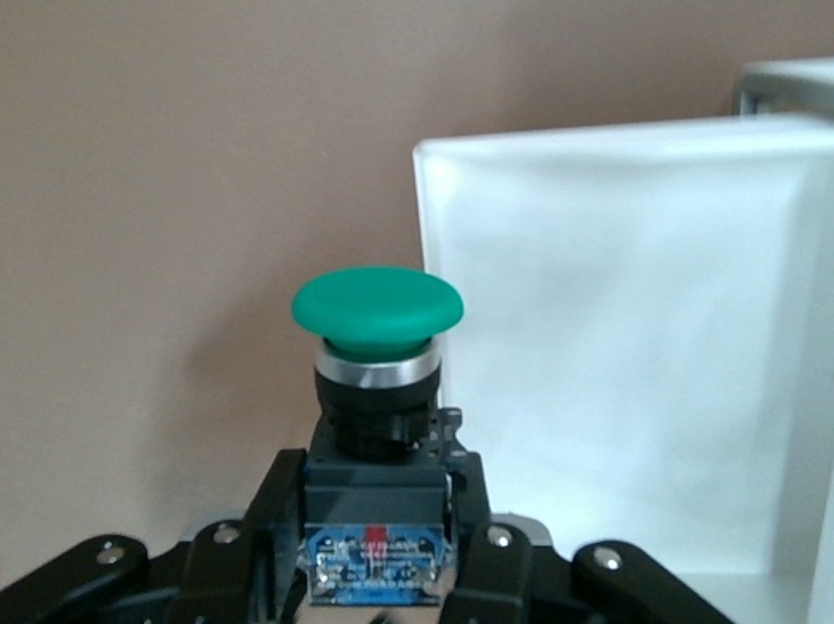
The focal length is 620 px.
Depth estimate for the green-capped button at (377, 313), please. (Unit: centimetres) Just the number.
13.5
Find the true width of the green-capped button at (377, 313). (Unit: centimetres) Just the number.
3.8
